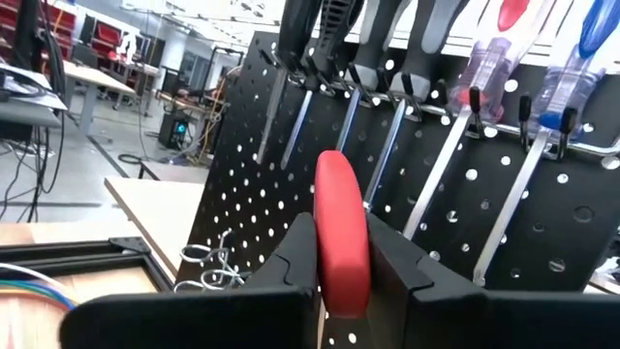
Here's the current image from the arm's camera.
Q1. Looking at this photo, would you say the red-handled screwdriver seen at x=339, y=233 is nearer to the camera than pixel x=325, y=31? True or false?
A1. True

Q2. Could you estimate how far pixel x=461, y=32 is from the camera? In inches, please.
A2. 7.1

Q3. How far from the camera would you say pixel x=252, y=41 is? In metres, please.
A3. 0.312

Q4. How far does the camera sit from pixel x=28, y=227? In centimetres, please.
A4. 57.7

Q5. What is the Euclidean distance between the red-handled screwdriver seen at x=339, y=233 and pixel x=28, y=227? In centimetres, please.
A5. 73.5

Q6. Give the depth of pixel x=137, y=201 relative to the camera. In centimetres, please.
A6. 89.5

